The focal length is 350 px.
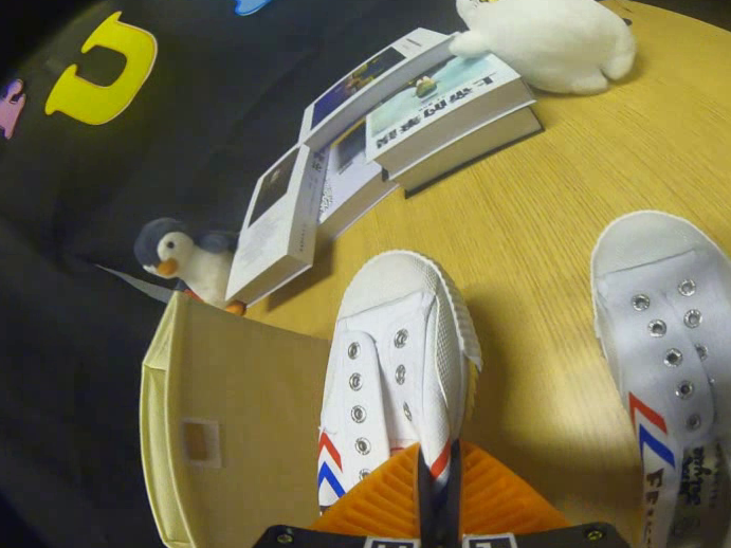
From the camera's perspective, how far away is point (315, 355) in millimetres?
327

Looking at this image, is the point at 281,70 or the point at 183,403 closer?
the point at 183,403

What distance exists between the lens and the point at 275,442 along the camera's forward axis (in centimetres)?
23.6

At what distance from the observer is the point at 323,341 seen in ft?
1.140

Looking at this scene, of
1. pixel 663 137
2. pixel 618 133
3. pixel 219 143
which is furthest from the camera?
pixel 219 143

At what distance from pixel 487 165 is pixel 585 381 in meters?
0.236

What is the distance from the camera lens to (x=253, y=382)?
0.258 metres

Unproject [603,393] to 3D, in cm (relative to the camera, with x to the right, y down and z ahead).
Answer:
(14.0, 8.0, 16.0)

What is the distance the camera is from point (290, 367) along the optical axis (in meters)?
0.296

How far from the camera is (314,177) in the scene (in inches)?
18.51

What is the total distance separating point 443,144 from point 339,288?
213mm

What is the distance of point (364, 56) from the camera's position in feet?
1.822

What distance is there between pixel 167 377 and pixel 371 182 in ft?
1.001

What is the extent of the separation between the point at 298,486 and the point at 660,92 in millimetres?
503

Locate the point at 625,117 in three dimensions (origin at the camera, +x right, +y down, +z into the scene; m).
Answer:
(0.210, -0.167, 0.209)

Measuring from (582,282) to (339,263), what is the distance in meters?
0.283

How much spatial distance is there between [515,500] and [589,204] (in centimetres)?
22.8

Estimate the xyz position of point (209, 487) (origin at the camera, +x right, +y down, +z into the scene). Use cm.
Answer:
(-11.5, 15.3, 17.3)

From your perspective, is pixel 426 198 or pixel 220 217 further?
pixel 220 217

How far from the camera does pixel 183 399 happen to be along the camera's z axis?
0.205 m

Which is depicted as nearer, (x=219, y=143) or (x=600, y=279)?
(x=600, y=279)

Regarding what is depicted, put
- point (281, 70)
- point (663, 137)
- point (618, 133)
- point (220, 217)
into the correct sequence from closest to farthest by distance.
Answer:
1. point (663, 137)
2. point (618, 133)
3. point (281, 70)
4. point (220, 217)

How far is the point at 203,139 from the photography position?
2.236ft
